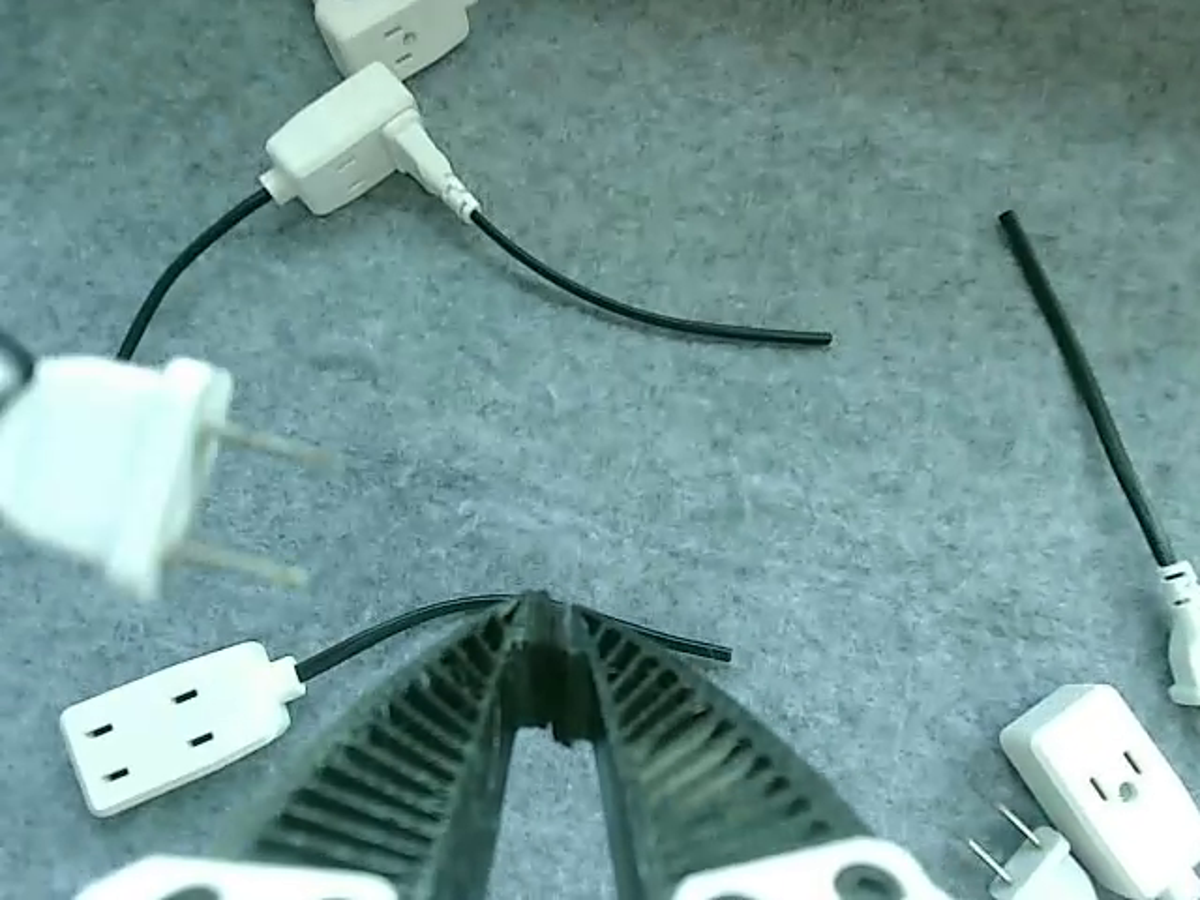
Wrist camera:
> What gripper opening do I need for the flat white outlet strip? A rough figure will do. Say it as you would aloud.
three centimetres
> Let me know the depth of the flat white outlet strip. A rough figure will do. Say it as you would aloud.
twenty-two centimetres
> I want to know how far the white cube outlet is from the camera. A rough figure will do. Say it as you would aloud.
twenty-two centimetres
